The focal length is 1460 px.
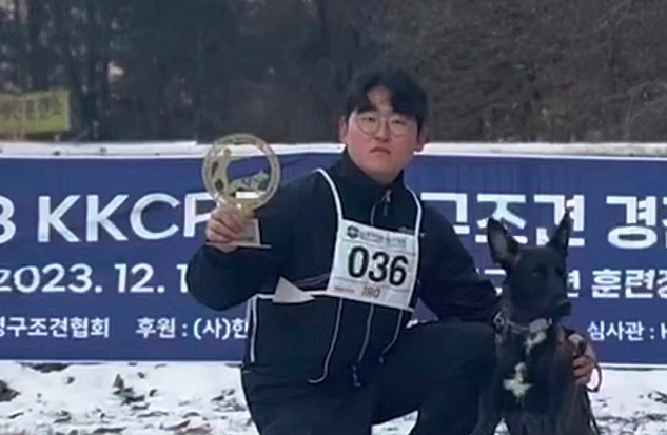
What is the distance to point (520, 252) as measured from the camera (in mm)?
4864

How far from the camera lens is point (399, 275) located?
5.11 metres

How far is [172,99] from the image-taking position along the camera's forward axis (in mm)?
39665

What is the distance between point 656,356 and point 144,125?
3249cm

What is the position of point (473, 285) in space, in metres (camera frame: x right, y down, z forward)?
(0.52, 0.25, 5.42)

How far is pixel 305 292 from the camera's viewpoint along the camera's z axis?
502 cm

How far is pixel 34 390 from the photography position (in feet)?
25.8

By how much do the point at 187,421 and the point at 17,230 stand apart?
1.97 metres

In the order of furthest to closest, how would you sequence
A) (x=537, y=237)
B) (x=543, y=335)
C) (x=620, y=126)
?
1. (x=620, y=126)
2. (x=537, y=237)
3. (x=543, y=335)

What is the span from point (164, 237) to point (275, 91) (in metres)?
29.6

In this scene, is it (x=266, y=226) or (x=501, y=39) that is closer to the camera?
(x=266, y=226)

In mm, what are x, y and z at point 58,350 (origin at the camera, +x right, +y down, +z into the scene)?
(-1544, 748, 8316)

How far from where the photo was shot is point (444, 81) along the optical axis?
81.0 ft

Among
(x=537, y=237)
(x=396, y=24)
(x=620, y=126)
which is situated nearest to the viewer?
(x=537, y=237)

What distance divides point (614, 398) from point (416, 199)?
2.78 meters

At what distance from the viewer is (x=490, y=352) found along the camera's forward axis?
5.11 m

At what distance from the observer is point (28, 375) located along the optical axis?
814 centimetres

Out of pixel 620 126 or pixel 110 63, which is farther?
pixel 110 63

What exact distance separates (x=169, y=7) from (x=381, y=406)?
34.5m

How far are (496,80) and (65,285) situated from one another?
54.0ft

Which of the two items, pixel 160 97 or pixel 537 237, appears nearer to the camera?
pixel 537 237

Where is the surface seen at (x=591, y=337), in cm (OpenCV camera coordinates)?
(147, 68, 825)

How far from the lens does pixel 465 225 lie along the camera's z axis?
8.36 metres
